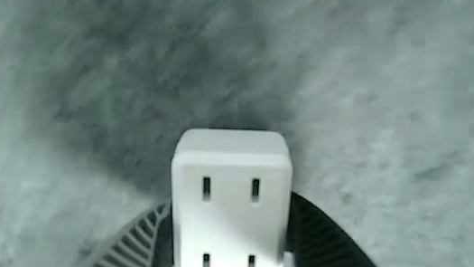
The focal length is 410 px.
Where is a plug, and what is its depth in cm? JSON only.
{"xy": [230, 174], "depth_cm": 10.2}
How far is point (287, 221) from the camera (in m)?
0.110
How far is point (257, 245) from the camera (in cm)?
11.0
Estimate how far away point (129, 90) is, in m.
0.122
